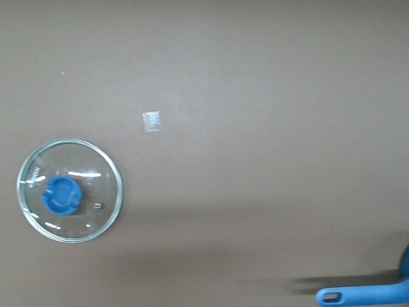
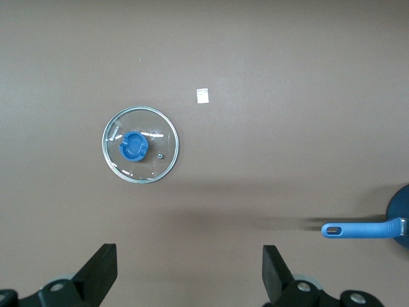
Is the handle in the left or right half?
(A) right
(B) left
(A)
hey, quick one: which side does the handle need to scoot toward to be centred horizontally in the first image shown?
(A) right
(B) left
(B)
